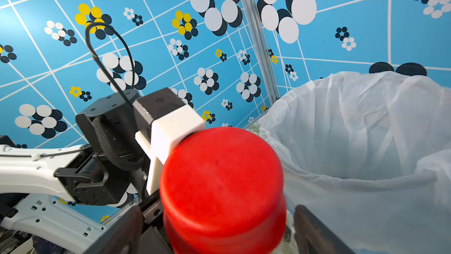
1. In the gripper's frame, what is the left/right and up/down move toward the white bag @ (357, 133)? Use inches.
11.3 in right, 3.8 in down
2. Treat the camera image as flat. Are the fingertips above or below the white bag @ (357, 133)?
below
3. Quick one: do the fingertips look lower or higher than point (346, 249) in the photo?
higher
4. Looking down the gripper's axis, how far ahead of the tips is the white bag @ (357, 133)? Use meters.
~0.236 m
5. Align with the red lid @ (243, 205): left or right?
right
